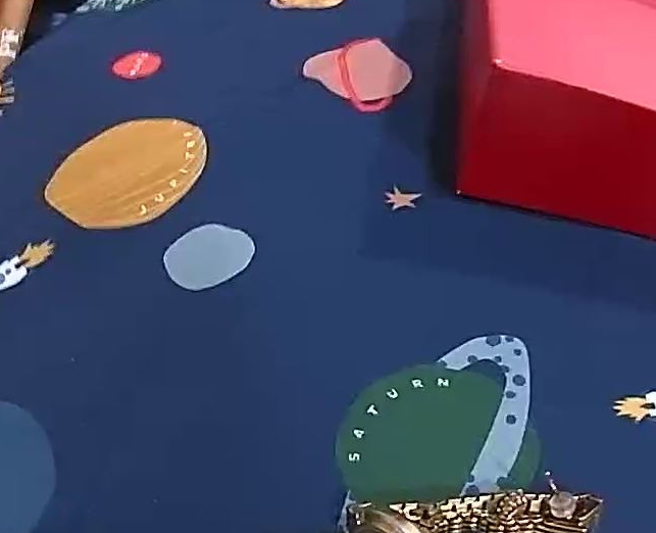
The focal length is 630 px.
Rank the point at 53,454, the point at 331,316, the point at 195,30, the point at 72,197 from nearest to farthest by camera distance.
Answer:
the point at 53,454, the point at 331,316, the point at 72,197, the point at 195,30

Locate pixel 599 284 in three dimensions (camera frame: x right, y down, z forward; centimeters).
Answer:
(8.0, 0.3, 17.4)

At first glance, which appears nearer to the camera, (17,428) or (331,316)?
(17,428)

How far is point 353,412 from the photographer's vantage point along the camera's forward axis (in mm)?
144

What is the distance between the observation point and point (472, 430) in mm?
142

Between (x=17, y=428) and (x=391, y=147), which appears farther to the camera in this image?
(x=391, y=147)

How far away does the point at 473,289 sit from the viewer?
170 mm

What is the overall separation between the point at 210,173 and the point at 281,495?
106mm

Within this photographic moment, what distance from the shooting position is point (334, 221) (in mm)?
183

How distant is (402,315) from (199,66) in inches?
5.45

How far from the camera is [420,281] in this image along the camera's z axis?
0.17 m

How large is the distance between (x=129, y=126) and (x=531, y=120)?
0.437ft

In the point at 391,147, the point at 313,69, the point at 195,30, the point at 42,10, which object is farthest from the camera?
the point at 42,10

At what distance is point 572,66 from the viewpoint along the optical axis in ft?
0.84

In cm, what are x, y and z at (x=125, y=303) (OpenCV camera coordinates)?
(-5.3, 0.8, 16.0)

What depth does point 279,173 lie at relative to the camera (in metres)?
0.20

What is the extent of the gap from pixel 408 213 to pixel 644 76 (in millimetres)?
165

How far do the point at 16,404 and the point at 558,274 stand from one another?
0.499ft

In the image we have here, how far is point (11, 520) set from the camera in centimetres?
12.1

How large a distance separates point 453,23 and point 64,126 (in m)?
0.17

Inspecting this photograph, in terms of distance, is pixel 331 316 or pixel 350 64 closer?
pixel 331 316

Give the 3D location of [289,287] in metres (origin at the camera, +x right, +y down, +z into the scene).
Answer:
(-0.010, 0.005, 0.167)

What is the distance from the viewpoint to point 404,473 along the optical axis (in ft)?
0.44
